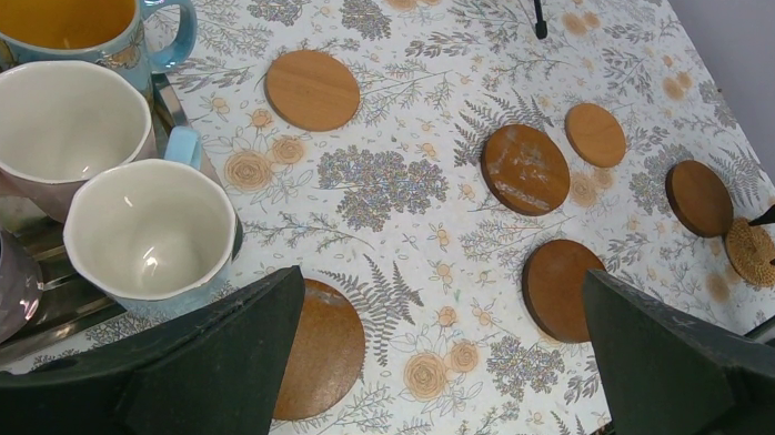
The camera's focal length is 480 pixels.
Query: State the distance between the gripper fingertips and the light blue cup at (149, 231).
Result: About 25 centimetres.
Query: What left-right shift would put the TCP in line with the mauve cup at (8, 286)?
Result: Probably 25 centimetres left.
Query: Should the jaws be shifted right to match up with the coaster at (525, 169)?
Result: yes
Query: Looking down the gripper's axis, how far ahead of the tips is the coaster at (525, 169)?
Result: 30 centimetres more.
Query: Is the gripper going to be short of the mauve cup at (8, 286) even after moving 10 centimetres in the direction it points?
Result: no
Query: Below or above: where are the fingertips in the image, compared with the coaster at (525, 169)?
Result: The fingertips appear below the coaster at (525, 169) in the image.
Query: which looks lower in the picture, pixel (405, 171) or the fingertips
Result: In the picture, the fingertips appear lower than pixel (405, 171).
